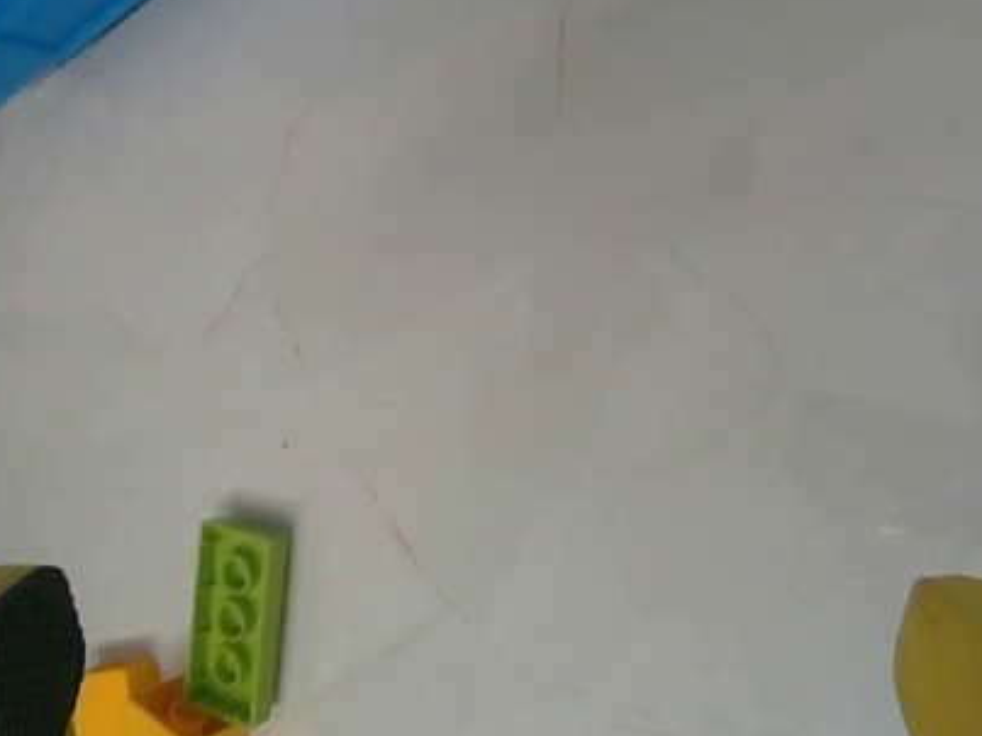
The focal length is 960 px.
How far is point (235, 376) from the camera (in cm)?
34.4
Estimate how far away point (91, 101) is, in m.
0.39
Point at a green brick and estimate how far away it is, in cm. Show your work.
Position in the image: (240, 588)
Edge pixels: (227, 720), (247, 526)
Apparent size = √((247 - 227)² + (720 - 526)²) = 195 px
Real size ≈ 6.6 cm
Distance = focal length × real size / apparent size = 960 × 6.6 / 195 = 32.5 cm
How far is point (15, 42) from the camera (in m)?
0.35
